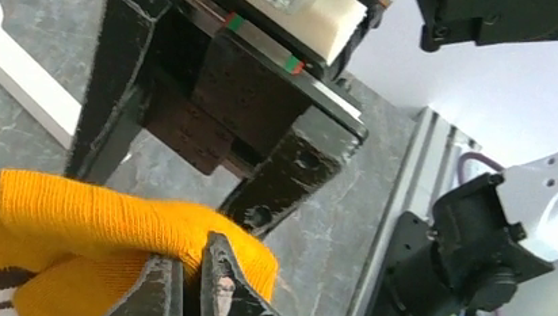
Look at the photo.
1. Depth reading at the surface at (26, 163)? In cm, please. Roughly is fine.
44 cm.
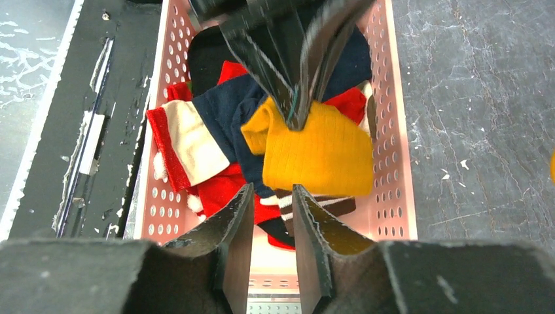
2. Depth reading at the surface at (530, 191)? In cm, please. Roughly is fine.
29 cm.
